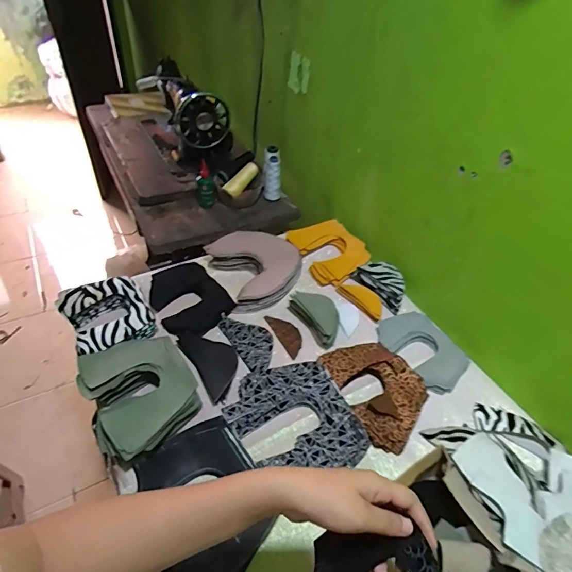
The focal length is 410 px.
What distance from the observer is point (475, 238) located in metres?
0.655

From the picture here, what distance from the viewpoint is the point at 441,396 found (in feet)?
2.214

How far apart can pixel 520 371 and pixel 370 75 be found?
1.924ft

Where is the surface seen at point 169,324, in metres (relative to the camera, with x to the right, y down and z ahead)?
(-0.215, 0.071, 0.748)

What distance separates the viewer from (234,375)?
2.173 ft

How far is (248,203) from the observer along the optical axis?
1.036m

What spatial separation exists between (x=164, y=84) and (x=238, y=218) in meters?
0.472

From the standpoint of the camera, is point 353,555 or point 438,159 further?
point 438,159

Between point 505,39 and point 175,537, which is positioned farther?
point 505,39

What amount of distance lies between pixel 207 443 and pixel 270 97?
0.867m

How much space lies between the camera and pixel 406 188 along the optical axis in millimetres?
747

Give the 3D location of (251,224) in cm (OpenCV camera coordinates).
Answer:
(-8.5, -15.1, 100.7)

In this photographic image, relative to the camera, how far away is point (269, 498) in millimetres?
323

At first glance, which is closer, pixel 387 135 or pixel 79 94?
pixel 387 135

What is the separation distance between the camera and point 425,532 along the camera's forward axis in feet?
1.108

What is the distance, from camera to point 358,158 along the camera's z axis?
83.6 centimetres

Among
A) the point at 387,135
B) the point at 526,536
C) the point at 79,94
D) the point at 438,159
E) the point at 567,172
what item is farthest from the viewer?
the point at 79,94

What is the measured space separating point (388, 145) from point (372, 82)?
0.122 metres

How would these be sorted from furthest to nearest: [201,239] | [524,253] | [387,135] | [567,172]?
[201,239]
[387,135]
[524,253]
[567,172]

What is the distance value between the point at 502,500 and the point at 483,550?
0.194 feet

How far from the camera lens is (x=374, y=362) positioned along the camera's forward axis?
678 mm

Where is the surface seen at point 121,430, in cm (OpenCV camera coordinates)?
(-22.5, 19.7, 55.6)

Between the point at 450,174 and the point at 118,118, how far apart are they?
1.074 m
